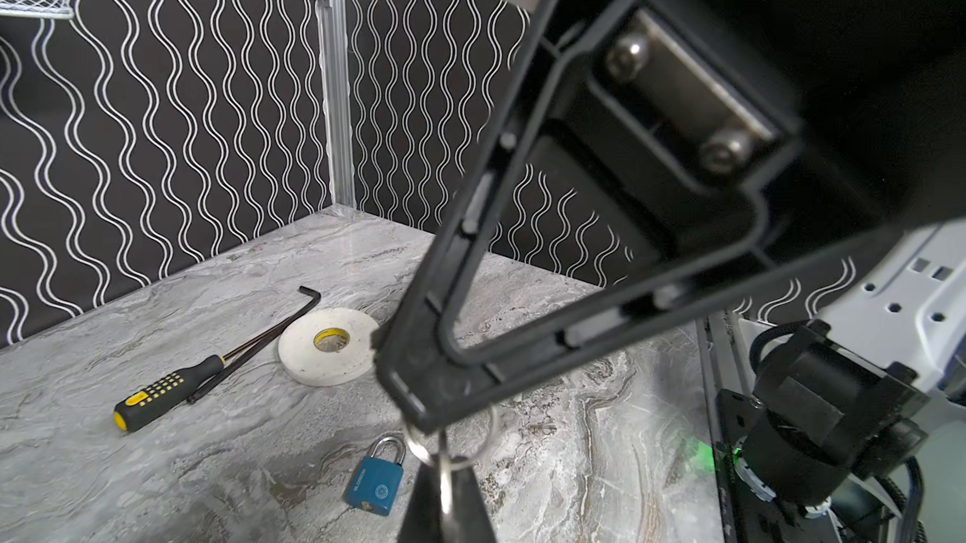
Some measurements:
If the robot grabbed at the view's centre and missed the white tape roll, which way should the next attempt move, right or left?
left
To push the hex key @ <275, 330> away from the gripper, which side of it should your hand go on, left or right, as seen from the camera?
right
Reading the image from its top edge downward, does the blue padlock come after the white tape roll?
yes
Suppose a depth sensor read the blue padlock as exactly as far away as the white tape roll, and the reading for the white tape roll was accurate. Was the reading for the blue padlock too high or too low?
too high
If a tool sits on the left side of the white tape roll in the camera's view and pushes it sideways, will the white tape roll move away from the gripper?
no
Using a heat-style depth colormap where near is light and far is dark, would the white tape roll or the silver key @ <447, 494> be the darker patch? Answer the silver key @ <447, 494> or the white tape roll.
the white tape roll
